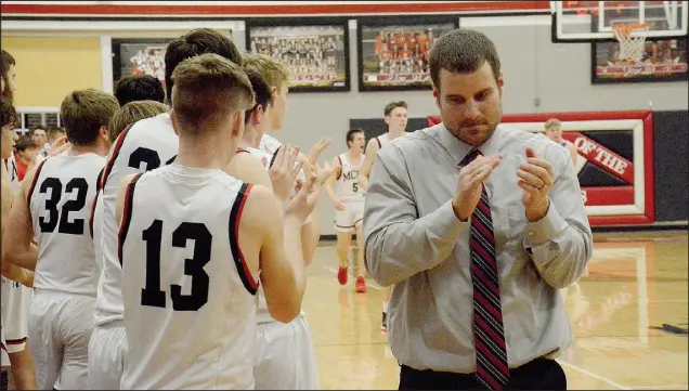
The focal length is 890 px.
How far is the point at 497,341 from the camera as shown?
8.27ft

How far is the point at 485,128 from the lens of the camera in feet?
8.62

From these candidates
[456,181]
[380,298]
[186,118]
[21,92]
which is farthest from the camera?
[21,92]

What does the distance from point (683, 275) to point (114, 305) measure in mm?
9267

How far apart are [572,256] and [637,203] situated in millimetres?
13330

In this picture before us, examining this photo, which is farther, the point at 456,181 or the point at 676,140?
the point at 676,140

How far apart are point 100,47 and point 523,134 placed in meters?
13.3

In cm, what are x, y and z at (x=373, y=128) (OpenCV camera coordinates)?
(49, -115, 1526)

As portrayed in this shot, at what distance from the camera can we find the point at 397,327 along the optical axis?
8.75 ft

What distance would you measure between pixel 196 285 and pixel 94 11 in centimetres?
1357

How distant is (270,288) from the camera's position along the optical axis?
7.63ft

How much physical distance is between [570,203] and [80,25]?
1352 cm

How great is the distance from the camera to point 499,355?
2516mm

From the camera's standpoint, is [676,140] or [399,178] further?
[676,140]

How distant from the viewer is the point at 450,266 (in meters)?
2.59

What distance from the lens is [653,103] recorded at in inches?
613

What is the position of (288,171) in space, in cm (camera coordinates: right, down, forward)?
(-15, -7, 245)

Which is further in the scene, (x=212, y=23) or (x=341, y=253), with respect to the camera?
(x=212, y=23)

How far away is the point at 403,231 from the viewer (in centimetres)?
254

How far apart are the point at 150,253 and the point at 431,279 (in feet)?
2.74

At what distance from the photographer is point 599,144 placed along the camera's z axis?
49.6ft

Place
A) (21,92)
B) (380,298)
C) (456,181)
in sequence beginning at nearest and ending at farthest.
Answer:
1. (456,181)
2. (380,298)
3. (21,92)

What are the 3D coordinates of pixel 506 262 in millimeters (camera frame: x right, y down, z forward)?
(469, 194, 2568)
